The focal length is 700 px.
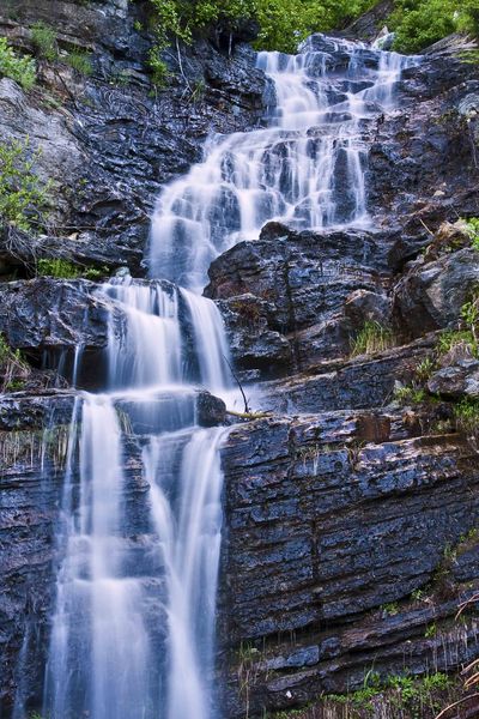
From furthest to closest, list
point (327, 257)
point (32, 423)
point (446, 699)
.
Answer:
1. point (327, 257)
2. point (32, 423)
3. point (446, 699)

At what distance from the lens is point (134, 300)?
10727 mm

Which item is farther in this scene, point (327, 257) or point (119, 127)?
point (119, 127)

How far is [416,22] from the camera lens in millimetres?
24203

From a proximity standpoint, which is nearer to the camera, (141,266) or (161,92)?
(141,266)

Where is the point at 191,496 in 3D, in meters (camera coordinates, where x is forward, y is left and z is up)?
(7.28, 0.50, -1.43)

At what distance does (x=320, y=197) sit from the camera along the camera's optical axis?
50.4 ft

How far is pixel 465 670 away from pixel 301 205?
11.7 meters

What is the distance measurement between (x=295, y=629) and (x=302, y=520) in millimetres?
1003

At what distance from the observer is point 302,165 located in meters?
16.2

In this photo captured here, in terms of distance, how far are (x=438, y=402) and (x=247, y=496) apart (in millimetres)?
2472

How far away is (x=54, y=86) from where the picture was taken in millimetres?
16844

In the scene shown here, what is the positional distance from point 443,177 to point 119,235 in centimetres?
734

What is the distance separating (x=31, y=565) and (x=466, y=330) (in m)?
5.68

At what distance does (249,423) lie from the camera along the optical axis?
752 centimetres

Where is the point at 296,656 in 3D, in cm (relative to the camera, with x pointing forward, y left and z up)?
(625, -51, -265)

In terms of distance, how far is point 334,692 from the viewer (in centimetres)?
604

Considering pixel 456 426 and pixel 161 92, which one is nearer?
pixel 456 426

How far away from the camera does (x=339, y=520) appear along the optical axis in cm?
683

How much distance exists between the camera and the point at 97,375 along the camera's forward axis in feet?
32.0

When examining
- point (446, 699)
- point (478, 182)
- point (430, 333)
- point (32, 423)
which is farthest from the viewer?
point (478, 182)

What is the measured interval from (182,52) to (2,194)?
1049cm

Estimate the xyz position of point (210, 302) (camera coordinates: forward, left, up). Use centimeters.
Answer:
(1102, 46, 90)
